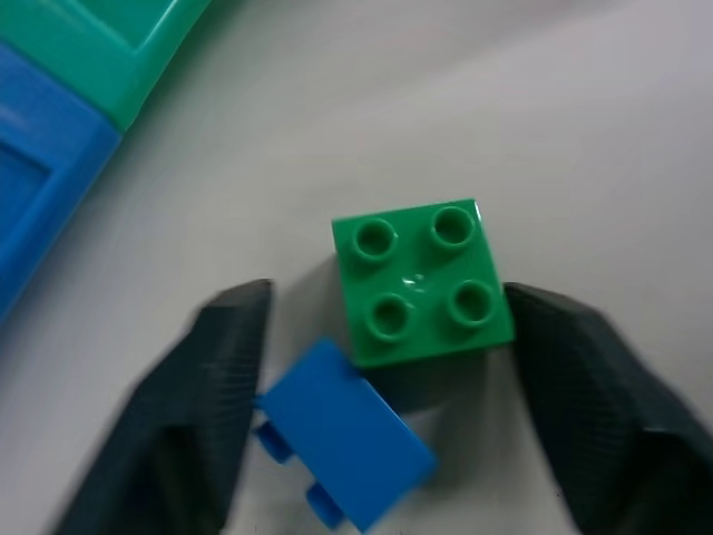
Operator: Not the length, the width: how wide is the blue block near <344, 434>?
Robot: 0.020m
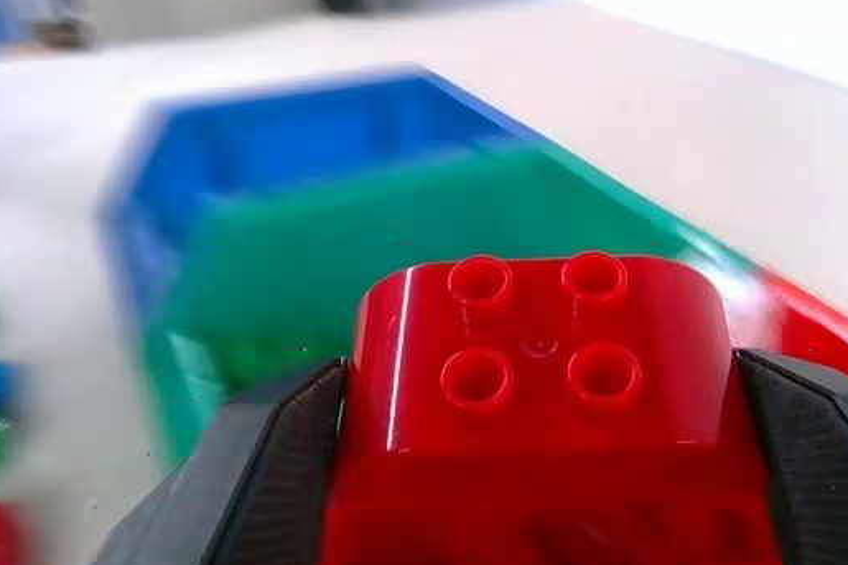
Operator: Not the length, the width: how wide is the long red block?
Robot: 0.035m
